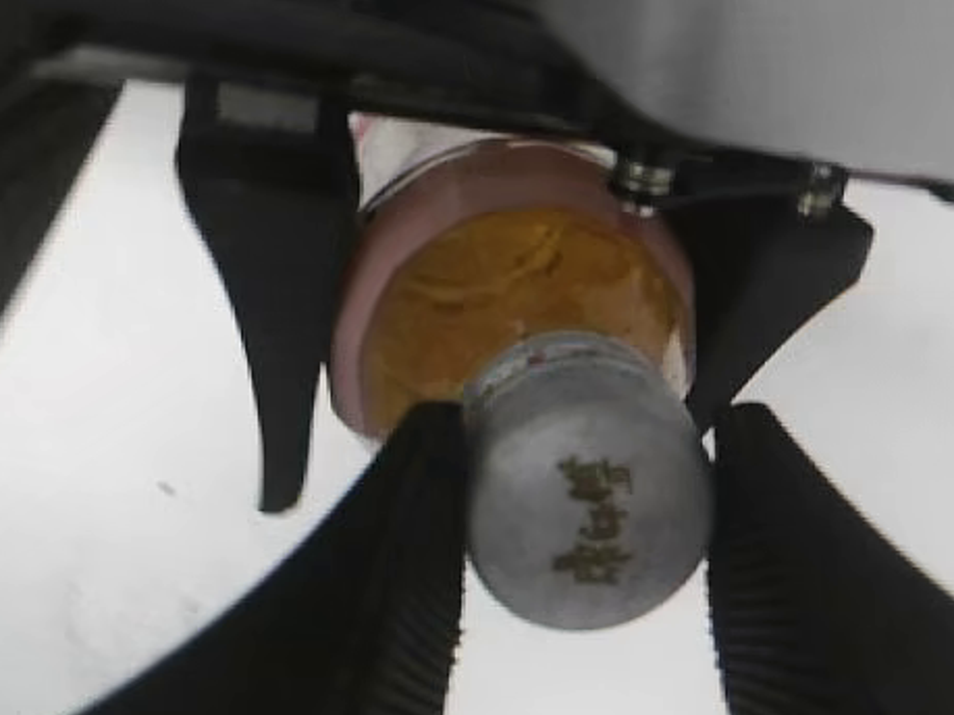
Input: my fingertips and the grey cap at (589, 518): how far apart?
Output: About 1.6cm
